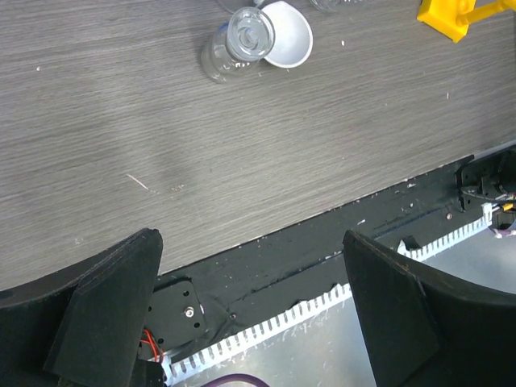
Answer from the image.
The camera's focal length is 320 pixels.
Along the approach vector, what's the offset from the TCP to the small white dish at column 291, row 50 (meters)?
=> About 0.246 m along the axis.
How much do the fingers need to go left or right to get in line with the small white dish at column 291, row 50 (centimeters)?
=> I'd say 4.0 cm to the right.
